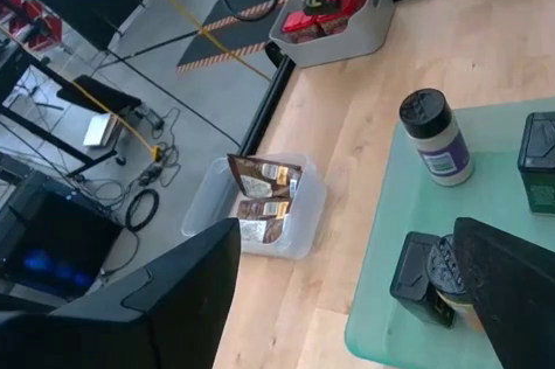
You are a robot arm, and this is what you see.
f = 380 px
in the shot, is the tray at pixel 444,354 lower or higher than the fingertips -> lower
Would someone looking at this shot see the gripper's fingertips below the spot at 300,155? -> yes
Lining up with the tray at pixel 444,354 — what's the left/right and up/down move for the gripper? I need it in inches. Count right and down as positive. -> [4.3, 8.2]
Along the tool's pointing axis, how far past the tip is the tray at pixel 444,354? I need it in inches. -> 6.4
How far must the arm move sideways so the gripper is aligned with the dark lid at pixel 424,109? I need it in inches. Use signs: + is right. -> 3.7
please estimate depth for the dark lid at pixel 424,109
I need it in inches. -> 13.6
